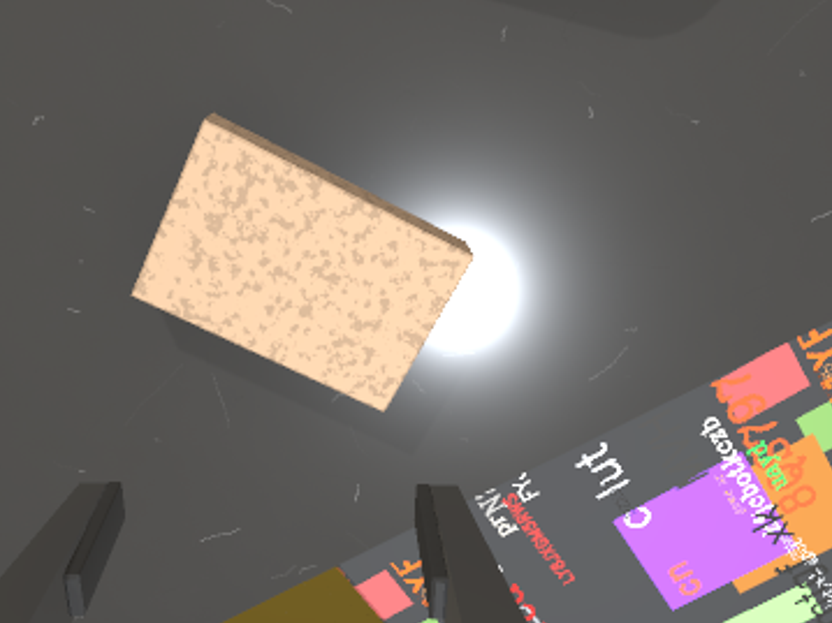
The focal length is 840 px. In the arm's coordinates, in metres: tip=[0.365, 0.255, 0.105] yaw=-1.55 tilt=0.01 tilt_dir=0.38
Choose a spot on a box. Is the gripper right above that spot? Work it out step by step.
Box: at (300, 265)
Going straight down, the gripper lands at: (303, 264)
Offset right in the image ≈ -0.001 m
Offset up in the image ≈ -0.001 m
Image right, in the arm's axes = (cos(yaw), sin(yaw)) = (cos(-1.55), sin(-1.55)) = (0.021, -1.000)
Image up, in the arm's axes = (-sin(yaw), cos(yaw)) = (1.000, 0.021)
Move = offset right × image right + offset up × image up = -0.001 × (0.021, -1.000) + (-0.001) × (1.000, 0.021) = (-0.001, 0.001) m
New position = tip + move = (0.365, 0.255) + (-0.001, 0.001) = (0.364, 0.256) m
Distance to move = √((-0.001)² + 0.001²) = 0.001 m
Lined up (within 0.02 m)? 0.001 < 0.02, so yes
